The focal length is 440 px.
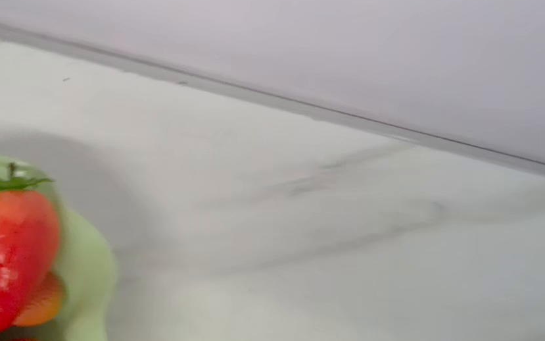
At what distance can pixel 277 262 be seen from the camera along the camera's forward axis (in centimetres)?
33.2

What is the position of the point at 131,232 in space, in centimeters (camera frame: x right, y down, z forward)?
(-10.4, 4.3, 31.6)

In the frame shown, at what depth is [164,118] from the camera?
373mm

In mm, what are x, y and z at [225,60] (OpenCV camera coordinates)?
(-46, -94, 417)

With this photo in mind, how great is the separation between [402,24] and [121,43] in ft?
0.782

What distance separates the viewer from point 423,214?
0.380 m

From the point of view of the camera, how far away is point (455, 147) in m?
0.426

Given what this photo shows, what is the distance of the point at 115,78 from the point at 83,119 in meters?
0.050

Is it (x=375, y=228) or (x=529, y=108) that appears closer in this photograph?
(x=375, y=228)

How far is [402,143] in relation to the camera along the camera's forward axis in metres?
0.412

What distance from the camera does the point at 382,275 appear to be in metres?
0.347

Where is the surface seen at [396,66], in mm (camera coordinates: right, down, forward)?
(89, -76, 400)

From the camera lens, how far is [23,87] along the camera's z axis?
0.358 m

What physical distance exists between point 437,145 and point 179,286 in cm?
24.2

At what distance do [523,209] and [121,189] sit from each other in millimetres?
303

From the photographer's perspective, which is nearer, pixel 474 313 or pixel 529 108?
pixel 474 313

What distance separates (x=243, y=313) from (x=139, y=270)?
77 mm

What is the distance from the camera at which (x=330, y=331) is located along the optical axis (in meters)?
0.317

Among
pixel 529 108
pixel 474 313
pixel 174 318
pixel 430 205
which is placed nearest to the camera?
pixel 174 318

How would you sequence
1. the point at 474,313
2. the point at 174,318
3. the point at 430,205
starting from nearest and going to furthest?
1. the point at 174,318
2. the point at 474,313
3. the point at 430,205

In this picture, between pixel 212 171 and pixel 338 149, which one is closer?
pixel 212 171

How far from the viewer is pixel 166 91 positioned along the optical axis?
38.8cm
